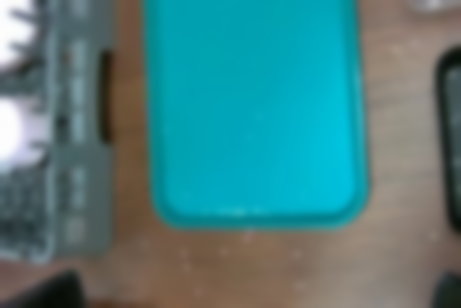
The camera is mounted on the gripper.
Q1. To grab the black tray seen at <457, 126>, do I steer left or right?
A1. right

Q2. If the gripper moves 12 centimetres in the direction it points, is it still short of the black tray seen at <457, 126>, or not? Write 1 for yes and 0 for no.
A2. 1

